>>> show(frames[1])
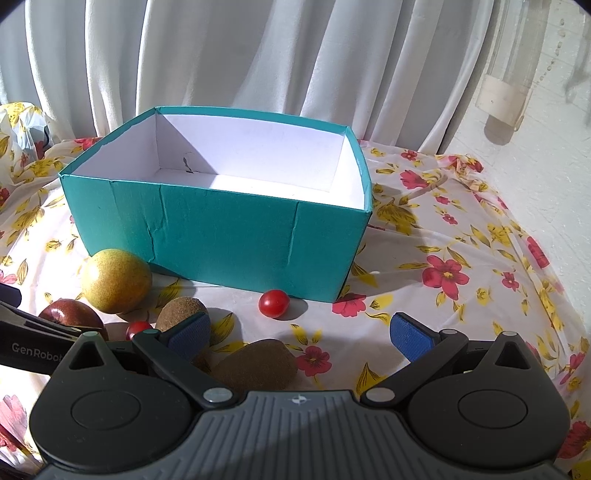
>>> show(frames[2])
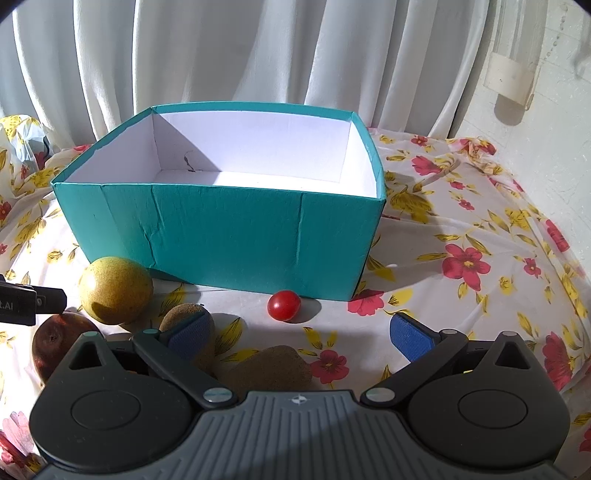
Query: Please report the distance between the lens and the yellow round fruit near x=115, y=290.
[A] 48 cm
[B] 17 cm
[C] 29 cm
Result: [B] 17 cm
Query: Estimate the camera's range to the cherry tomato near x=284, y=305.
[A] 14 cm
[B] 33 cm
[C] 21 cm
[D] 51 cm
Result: [C] 21 cm
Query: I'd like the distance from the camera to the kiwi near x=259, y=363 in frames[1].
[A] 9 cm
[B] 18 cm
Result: [B] 18 cm
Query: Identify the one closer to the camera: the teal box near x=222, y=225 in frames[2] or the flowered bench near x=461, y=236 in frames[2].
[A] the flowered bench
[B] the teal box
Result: [B] the teal box
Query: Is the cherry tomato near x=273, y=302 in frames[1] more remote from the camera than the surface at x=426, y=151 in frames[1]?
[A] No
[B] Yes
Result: [A] No
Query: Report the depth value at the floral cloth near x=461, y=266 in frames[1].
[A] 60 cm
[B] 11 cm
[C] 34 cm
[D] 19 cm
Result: [C] 34 cm
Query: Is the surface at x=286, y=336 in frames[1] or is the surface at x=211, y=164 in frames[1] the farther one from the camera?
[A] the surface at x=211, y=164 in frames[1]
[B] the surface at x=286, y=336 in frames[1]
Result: [A] the surface at x=211, y=164 in frames[1]
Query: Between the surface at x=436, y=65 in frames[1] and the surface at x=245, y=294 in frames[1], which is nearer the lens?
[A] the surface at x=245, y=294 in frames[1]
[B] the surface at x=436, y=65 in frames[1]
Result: [A] the surface at x=245, y=294 in frames[1]
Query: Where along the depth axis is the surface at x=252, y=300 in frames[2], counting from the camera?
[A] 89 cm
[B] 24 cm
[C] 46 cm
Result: [B] 24 cm
